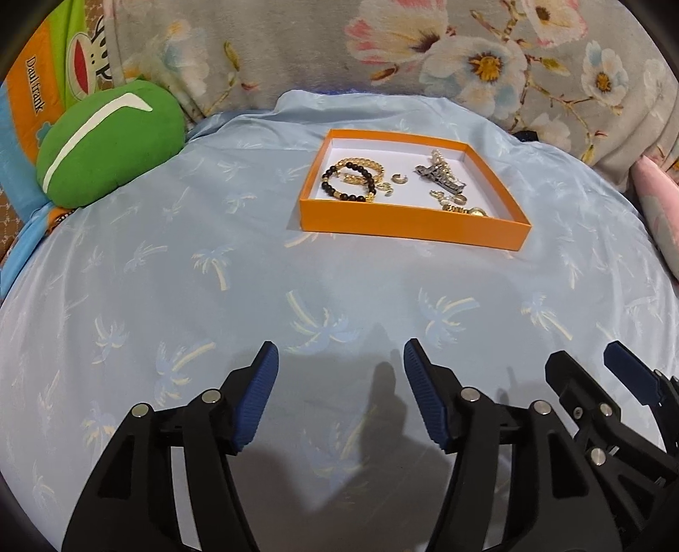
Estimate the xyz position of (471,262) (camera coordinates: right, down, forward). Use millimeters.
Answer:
(107, -11, 193)

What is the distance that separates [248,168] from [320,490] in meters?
0.336

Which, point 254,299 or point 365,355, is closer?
point 365,355

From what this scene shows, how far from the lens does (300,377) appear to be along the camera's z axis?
13.0 cm

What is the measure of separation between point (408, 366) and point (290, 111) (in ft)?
1.427

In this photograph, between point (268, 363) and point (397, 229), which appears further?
point (397, 229)

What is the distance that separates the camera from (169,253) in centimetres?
19.8

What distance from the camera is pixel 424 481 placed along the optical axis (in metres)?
0.090

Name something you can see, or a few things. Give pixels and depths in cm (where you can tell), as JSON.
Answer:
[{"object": "orange tray", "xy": [408, 227], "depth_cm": 20.3}, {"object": "green cushion", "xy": [110, 140]}, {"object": "grey floral blanket", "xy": [382, 47]}, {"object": "black bead bracelet", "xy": [340, 187]}, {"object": "gold watch", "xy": [473, 210]}, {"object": "gold chain bracelet", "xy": [380, 171]}]

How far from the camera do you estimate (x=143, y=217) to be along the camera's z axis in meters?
0.242

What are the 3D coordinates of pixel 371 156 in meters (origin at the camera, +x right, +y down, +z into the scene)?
(0.044, -0.161, 0.326)

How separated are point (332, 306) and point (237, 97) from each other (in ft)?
1.627

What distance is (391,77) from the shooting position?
0.371 meters

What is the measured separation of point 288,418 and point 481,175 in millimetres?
333

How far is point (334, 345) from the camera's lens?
14.4 cm

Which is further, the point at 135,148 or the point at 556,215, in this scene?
the point at 135,148

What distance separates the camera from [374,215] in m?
0.198

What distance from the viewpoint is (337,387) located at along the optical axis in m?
0.127
